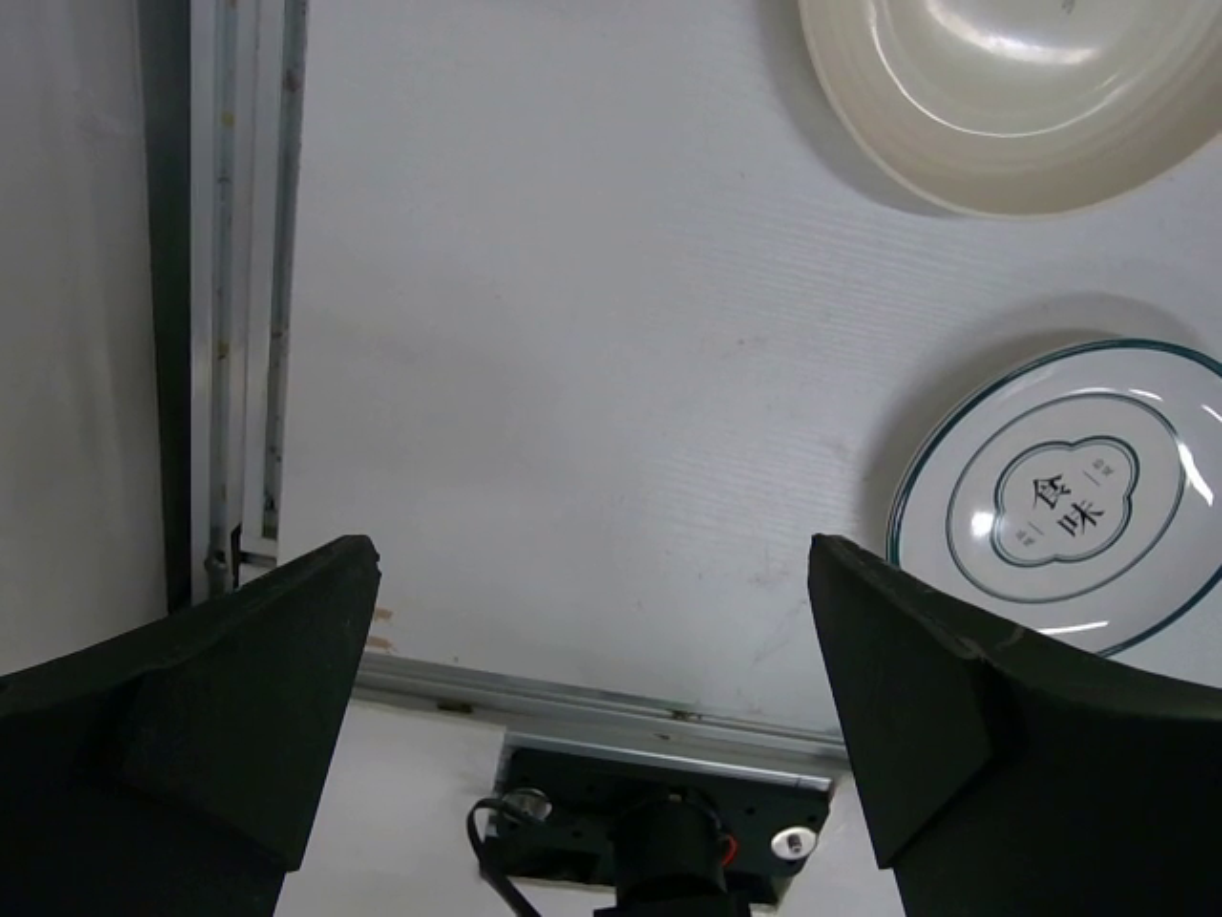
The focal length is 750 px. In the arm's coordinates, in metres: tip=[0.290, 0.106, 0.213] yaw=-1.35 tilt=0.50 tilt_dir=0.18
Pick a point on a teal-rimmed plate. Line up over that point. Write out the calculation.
Teal-rimmed plate: at (1054, 505)
Where the gripper would land: (592, 336)
Gap right in the image ≈ 0.228 m
Gap up in the image ≈ -0.085 m
Image right, in the arm's axes = (cos(yaw), sin(yaw)) = (cos(-1.35), sin(-1.35)) = (0.219, -0.976)
Image up, in the arm's axes = (-sin(yaw), cos(yaw)) = (0.976, 0.219)
Move = gap right × image right + gap up × image up = 0.228 × (0.219, -0.976) + (-0.085) × (0.976, 0.219) = (-0.033, -0.241) m
Goal = tip + move = (0.290, 0.106) + (-0.033, -0.241) = (0.257, -0.135) m
Length of the move = √((-0.033)² + (-0.241)²) = 0.243 m
Already lined up (within 0.02 m)? 0.243 ≥ 0.02, so no
